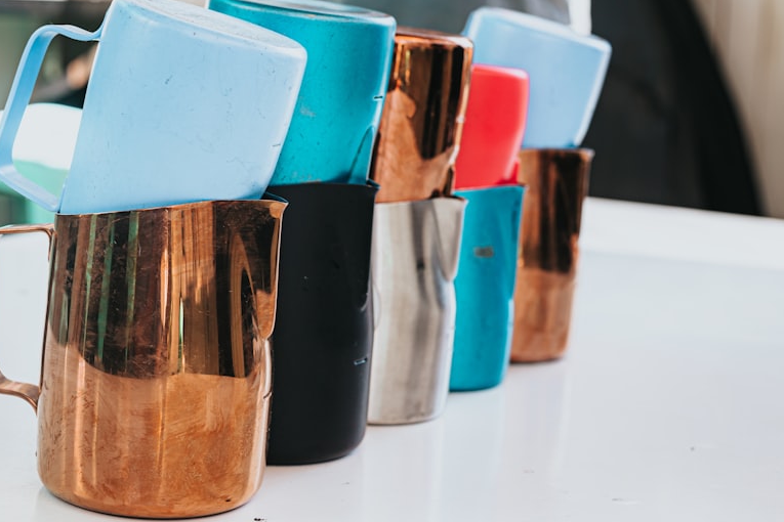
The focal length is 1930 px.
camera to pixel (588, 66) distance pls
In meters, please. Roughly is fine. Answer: ~0.90 meters.
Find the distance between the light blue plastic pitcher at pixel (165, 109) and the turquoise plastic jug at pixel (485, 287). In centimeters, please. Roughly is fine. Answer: ~25 centimeters.
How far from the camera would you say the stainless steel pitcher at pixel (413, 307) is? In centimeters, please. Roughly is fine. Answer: ~81 centimeters.
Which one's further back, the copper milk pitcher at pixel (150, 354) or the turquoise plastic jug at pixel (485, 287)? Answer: The turquoise plastic jug.
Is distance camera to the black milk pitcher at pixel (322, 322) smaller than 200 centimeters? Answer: Yes.
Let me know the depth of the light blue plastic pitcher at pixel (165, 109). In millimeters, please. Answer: ~671 millimeters.
